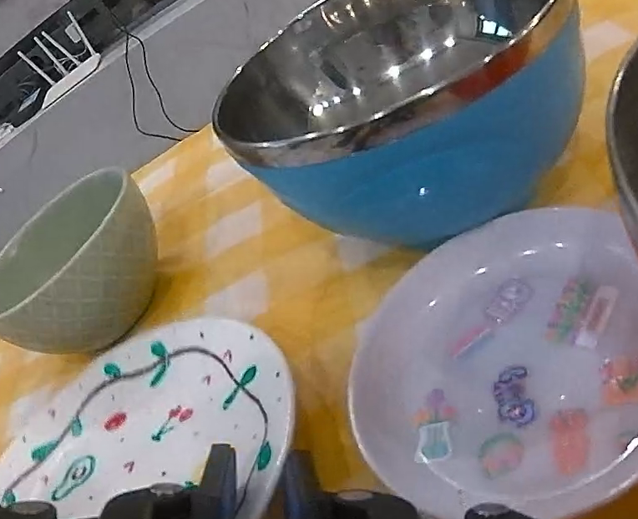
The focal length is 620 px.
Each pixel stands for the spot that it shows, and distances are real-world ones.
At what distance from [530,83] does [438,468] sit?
10.0 cm

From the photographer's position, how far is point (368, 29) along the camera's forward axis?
0.744ft

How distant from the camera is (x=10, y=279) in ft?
0.95

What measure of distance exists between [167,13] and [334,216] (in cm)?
148.5

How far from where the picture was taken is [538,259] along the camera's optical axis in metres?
0.18

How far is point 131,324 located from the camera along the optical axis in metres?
0.27

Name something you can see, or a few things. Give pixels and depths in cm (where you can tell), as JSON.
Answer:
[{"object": "pale sticker plate", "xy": [514, 363], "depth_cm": 16.0}, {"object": "blue steel bowl", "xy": [406, 96]}]

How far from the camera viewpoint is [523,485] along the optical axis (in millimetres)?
133

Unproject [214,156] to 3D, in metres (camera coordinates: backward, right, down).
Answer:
(-0.371, -0.062, -0.062)

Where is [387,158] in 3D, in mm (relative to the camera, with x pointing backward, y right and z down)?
(-156, 17, -26)

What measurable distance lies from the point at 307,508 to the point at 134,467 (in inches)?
4.08

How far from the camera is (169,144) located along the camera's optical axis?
5.279 feet

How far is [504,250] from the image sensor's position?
181mm

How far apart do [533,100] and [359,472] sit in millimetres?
109

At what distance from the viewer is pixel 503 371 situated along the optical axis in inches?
6.32

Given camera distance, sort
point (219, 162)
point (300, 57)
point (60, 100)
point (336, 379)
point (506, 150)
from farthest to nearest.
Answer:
point (60, 100), point (219, 162), point (300, 57), point (336, 379), point (506, 150)

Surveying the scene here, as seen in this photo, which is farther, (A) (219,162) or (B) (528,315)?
(A) (219,162)

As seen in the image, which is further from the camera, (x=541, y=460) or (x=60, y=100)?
(x=60, y=100)
